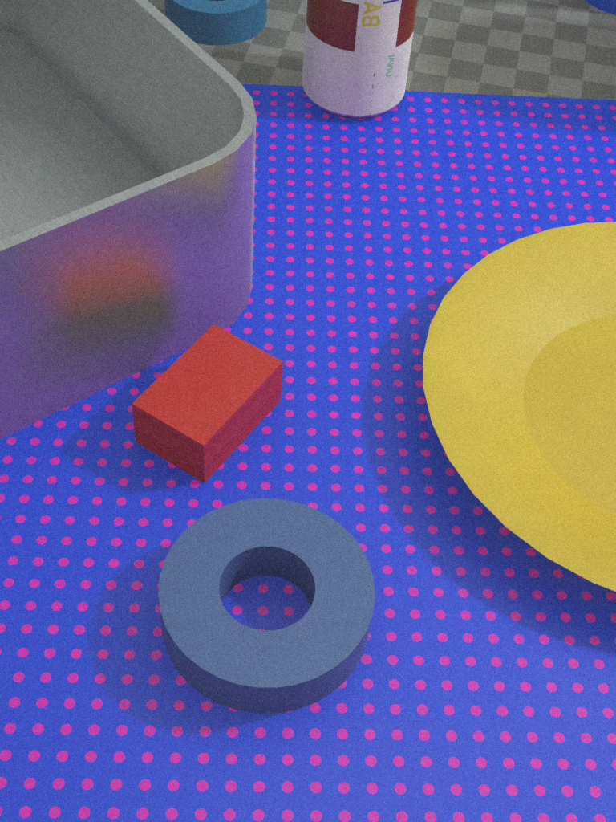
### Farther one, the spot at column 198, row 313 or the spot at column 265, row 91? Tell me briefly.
Looks like the spot at column 265, row 91.

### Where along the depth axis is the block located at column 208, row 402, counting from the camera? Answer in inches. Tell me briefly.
16.5 inches, roughly.

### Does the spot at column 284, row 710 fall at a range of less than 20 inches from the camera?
Yes

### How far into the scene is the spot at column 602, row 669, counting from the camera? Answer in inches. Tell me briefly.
Depth: 15.2 inches.

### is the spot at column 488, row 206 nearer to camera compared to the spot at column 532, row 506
No

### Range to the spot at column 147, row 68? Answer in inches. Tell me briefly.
19.2 inches.

